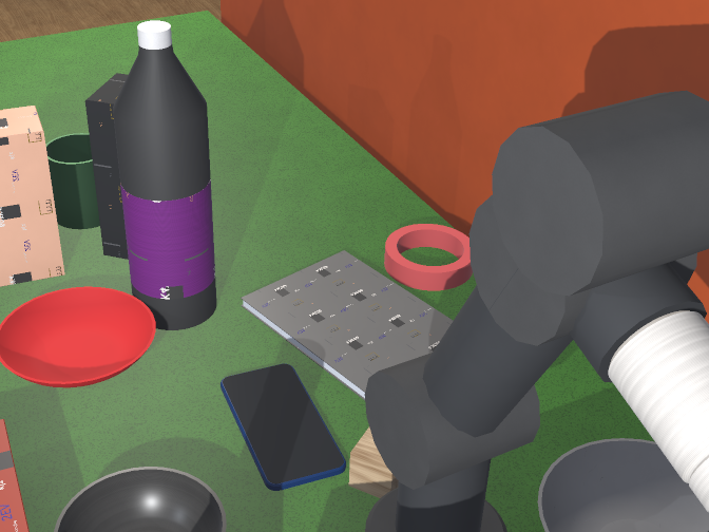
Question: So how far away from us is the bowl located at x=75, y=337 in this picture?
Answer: 104.9cm.

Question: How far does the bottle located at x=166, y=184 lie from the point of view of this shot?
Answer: 97.4cm.

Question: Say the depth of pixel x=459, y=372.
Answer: 65.5cm.

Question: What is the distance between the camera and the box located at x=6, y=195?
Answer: 106.8cm.

